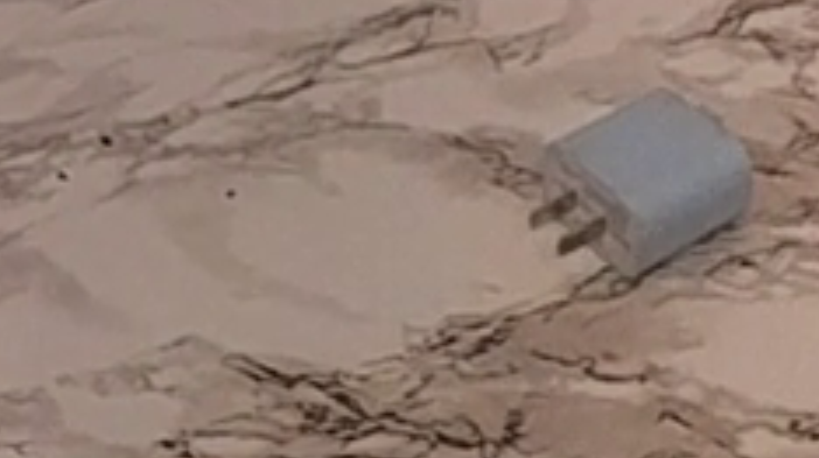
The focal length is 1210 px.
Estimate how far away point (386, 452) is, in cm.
28.5
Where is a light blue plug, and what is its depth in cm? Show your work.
Location: (649, 176)
Edges: (563, 229), (726, 133)
Size in pixels = sqrt((726 - 563)**2 + (229 - 133)**2) = 189 px
Real size ~ 5.2 cm
Depth = focal length * real size / size in pixels = 1210 * 5.2 / 189 = 33.3 cm
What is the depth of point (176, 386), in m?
0.310
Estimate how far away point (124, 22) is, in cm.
44.3
